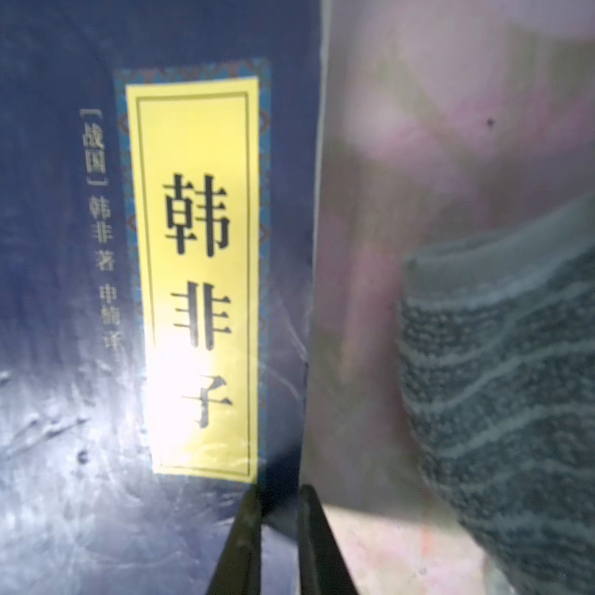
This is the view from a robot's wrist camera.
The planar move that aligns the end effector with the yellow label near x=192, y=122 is 2.0 centimeters left and 8.8 centimeters up.
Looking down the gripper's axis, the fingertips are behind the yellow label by 1.6 centimeters.
